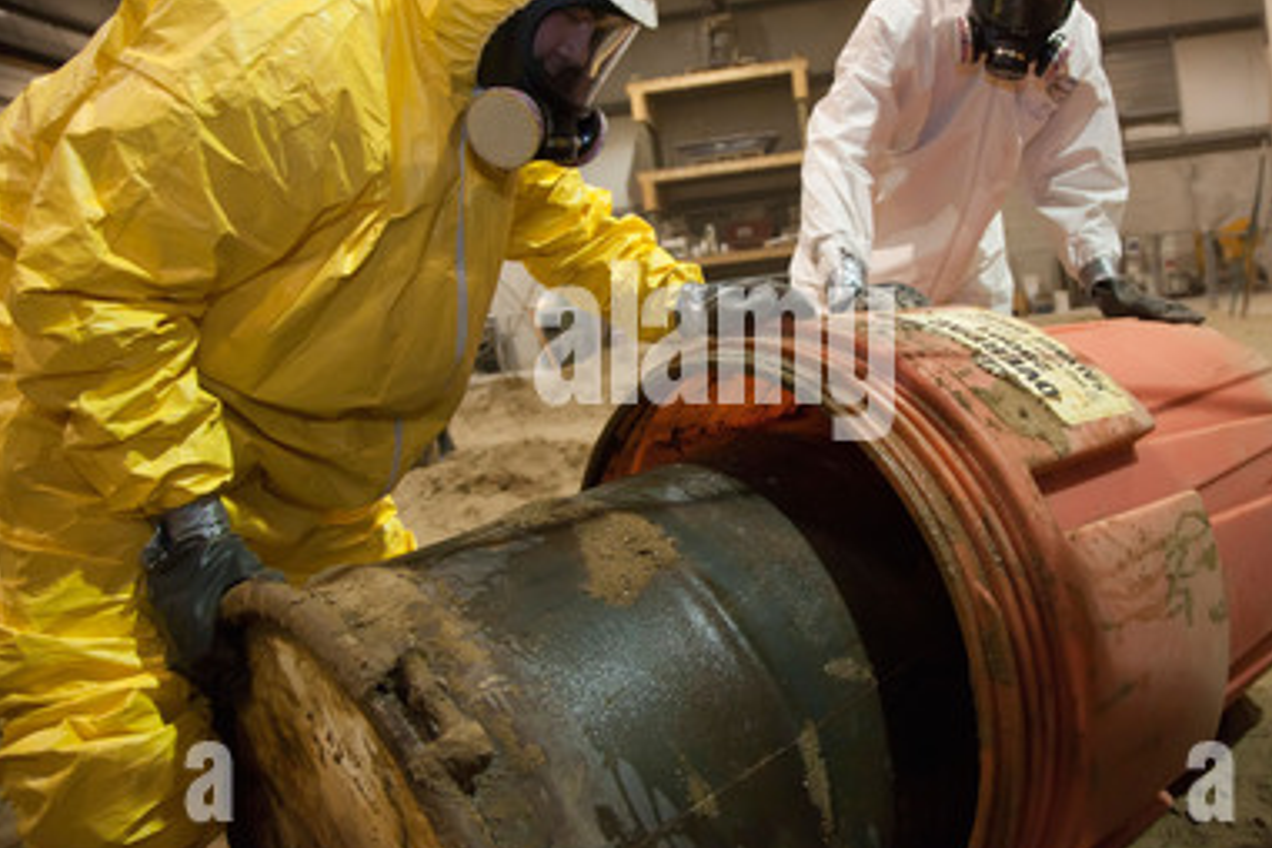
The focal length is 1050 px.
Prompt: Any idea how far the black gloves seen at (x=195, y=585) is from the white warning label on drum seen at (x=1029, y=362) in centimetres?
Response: 98.8 centimeters

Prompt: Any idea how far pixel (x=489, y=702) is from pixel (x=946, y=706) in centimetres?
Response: 56.6 centimeters

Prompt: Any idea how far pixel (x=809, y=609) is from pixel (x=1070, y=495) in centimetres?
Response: 31.0 centimeters

